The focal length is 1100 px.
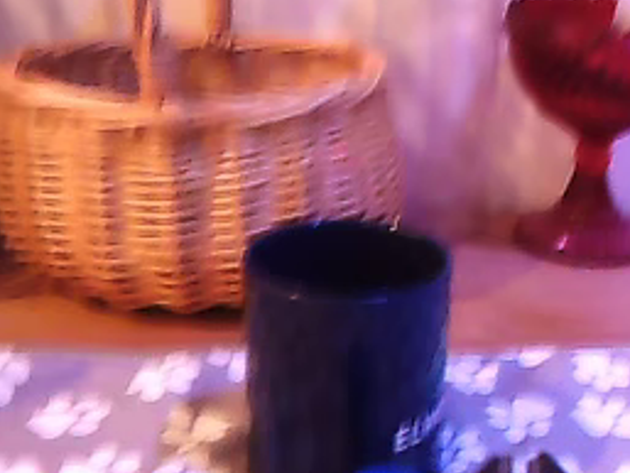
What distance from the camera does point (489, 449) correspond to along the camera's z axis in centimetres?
47.4

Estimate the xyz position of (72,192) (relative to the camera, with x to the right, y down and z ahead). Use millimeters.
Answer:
(-118, -22, 569)

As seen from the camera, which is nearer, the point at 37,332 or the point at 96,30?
the point at 37,332

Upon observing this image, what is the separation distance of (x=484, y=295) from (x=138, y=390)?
8.19 inches

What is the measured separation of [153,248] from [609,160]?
295mm

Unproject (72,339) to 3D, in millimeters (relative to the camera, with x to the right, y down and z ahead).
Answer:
(-120, 52, 580)

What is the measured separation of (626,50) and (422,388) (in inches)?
11.14

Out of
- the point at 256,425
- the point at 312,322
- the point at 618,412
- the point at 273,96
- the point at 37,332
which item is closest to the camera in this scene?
the point at 312,322

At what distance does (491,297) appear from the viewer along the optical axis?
2.041 feet

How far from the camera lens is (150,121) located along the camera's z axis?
536 millimetres

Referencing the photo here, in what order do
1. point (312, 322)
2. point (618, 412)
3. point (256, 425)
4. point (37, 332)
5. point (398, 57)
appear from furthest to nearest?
1. point (398, 57)
2. point (37, 332)
3. point (618, 412)
4. point (256, 425)
5. point (312, 322)

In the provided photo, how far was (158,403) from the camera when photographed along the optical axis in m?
0.509

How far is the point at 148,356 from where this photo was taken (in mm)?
541

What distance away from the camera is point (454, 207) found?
731mm

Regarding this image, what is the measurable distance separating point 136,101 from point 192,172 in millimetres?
42

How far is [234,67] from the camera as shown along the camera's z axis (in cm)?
69.7

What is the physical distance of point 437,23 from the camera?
67.0cm

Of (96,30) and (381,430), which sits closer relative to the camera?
(381,430)

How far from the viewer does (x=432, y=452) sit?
445 mm

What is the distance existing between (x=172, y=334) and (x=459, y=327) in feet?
0.489

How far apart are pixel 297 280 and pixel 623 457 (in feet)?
0.525

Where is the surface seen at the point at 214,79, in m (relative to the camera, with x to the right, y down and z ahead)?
(-0.061, -0.097, 0.700)
